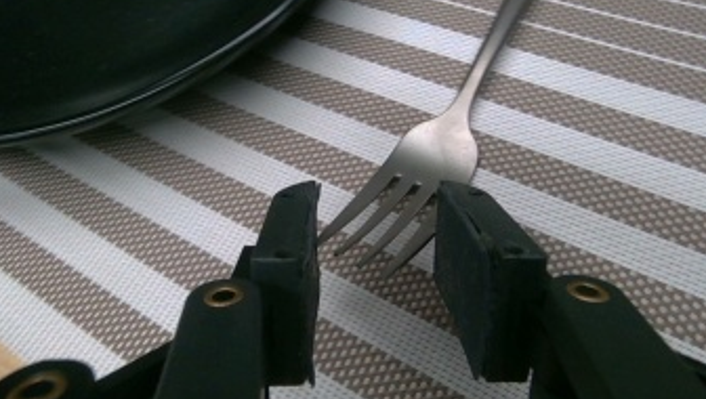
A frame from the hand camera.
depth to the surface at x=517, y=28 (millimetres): 150
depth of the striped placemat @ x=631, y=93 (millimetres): 134
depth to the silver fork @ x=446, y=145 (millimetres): 130
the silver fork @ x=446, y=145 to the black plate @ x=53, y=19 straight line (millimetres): 155
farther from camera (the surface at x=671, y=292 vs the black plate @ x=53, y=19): black plate @ x=53, y=19
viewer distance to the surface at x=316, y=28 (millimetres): 160
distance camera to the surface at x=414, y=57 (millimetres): 149
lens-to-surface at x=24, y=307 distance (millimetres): 127
